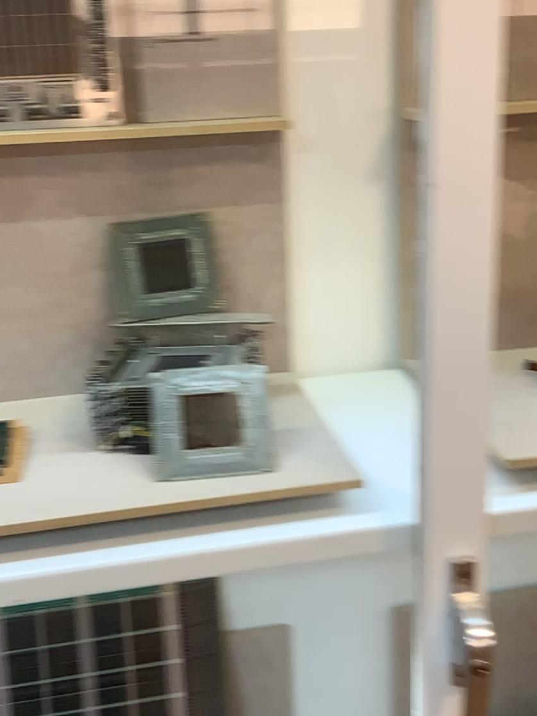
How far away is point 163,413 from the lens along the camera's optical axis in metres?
0.94

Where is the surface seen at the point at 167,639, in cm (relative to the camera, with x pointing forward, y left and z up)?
(127, 12, -34)

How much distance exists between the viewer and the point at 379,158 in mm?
1145

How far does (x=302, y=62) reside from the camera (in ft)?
3.60

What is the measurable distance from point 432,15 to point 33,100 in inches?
14.7

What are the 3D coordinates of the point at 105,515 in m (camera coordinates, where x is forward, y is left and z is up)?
(0.88, 0.14, -0.13)

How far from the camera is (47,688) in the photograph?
4.08ft

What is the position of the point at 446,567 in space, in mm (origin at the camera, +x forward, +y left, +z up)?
(862, -148, -173)

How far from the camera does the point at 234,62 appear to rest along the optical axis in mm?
887

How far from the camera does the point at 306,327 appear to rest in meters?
1.21

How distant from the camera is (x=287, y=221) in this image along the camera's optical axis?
1147 mm

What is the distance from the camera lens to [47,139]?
0.94 meters

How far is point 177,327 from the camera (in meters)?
1.07

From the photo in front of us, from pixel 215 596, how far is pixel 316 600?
13 centimetres

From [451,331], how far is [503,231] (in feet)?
1.37

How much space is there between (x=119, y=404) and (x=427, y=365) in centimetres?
34
